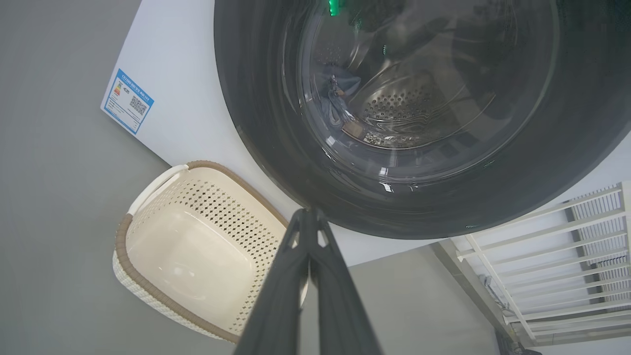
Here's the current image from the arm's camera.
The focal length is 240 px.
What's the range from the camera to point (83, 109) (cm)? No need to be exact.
Approximately 40cm
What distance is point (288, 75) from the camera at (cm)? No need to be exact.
Approximately 30cm
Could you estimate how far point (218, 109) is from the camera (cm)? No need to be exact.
Approximately 36cm
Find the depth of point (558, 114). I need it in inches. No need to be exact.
Approximately 10in
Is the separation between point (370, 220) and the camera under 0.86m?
Yes
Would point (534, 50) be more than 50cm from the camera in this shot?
No
